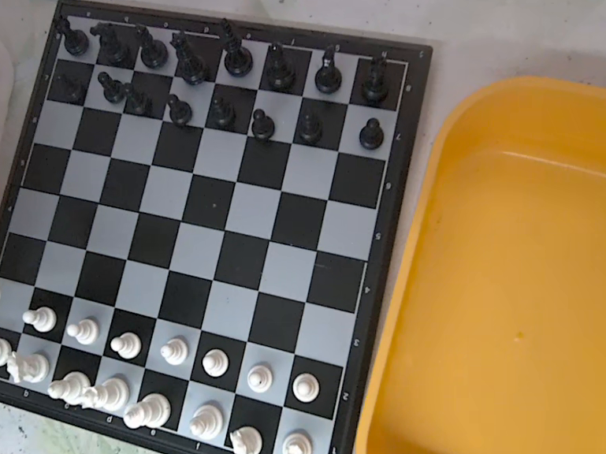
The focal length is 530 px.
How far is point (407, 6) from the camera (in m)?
0.378
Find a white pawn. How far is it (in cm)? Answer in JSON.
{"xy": [39, 317], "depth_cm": 35.8}
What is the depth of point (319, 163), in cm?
35.5
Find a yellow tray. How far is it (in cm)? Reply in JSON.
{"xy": [553, 396], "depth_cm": 32.0}
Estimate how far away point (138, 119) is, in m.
0.383
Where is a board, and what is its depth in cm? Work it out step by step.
Pixel: (217, 238)
Endpoints: (144, 447), (264, 24)
Span in pixels = sqrt((264 - 144)^2 + (447 - 24)^2) = 440 px
Real span: about 28.4 cm
Distance from the camera = focal length * real span / span in pixels = 530 * 28.4 / 440 = 34.2 cm
